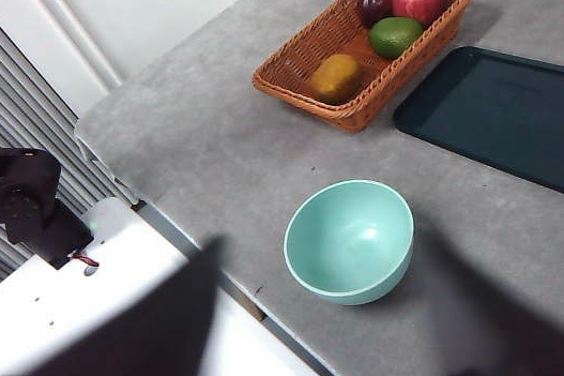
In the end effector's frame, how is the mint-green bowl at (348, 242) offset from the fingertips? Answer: Right 1.1 in; down 7.9 in; forward 11.7 in
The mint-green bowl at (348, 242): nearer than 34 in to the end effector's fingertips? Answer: Yes
